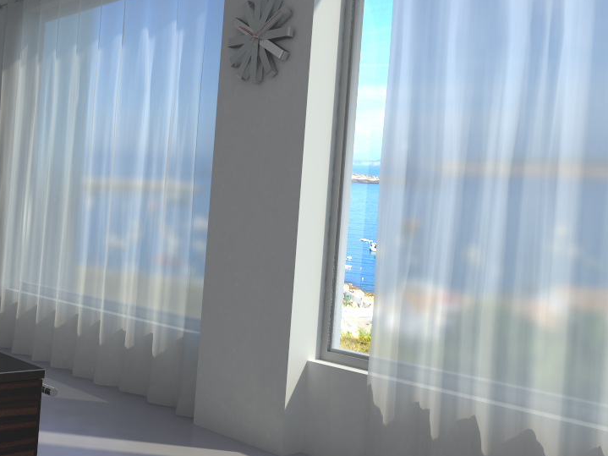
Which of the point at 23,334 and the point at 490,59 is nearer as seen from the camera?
the point at 490,59

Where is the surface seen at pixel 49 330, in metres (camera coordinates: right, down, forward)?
(-2.03, 0.82, 5.93)

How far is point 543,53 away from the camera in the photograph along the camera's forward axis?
3.18 metres

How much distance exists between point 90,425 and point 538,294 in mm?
2622

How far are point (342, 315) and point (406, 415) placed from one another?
0.74 meters

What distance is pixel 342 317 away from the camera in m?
4.10

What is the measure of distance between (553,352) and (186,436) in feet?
7.03

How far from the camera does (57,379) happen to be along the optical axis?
5410 mm

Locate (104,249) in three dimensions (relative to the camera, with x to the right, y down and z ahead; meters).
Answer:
(-1.47, 0.16, 5.48)

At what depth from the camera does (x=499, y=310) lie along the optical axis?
3204mm

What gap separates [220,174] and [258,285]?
737mm

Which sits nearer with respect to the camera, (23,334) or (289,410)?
(289,410)

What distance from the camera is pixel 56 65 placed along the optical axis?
599 cm

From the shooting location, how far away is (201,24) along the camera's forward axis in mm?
4831

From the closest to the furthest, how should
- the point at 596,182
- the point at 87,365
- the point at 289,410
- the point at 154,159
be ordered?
the point at 596,182, the point at 289,410, the point at 154,159, the point at 87,365

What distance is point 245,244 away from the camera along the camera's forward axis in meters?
4.26

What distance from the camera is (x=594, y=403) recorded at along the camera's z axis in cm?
297

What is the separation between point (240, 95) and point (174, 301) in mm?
1414

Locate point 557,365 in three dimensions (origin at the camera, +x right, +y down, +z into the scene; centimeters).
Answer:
(101, 55, 303)

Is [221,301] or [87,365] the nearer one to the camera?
[221,301]

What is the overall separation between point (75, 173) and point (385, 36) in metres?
2.85

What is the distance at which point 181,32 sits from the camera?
4871 mm

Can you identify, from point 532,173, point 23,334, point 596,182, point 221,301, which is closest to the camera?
point 596,182
